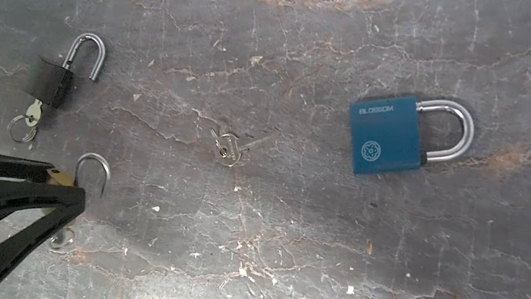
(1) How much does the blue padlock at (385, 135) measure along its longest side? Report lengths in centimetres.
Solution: Around 6.3 cm long.
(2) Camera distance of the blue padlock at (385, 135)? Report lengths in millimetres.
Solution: It's roughly 184 mm from the lens.
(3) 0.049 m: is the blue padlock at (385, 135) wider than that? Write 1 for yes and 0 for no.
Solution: 0
